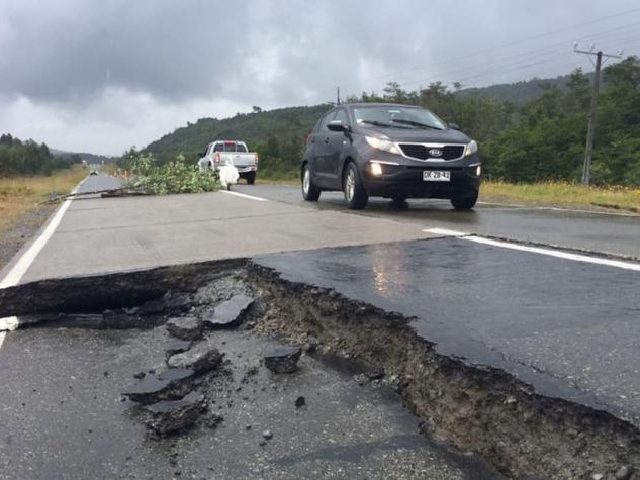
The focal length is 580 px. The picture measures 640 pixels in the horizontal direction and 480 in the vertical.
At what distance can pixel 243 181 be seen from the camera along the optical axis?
1176 inches

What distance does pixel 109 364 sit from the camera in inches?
142

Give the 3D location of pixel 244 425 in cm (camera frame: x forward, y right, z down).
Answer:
(273, -35, 87)

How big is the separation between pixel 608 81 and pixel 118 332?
79784 millimetres

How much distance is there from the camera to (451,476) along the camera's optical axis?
2.20 metres

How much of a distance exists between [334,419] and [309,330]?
1.18m

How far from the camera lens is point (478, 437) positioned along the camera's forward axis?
243cm

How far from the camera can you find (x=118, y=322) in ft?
14.7

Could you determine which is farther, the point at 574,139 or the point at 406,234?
the point at 574,139

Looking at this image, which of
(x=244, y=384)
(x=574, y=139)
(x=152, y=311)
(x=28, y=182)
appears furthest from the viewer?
(x=574, y=139)

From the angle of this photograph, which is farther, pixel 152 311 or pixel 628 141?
pixel 628 141

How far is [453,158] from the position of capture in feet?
29.2

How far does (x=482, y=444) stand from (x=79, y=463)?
1679 millimetres

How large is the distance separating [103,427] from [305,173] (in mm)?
9680

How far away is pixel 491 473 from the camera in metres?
2.22

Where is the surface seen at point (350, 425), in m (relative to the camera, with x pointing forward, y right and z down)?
(2.66, 0.14, 0.85)

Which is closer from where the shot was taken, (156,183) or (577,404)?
(577,404)

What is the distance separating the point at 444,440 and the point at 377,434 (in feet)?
0.94

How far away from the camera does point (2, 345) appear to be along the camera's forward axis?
395cm

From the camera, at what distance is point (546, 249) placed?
543cm

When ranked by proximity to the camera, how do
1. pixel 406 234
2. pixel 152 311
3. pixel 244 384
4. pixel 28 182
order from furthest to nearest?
1. pixel 28 182
2. pixel 406 234
3. pixel 152 311
4. pixel 244 384

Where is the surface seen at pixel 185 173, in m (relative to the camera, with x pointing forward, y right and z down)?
(18.24, -4.19, -2.08)

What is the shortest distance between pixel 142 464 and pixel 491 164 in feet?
231
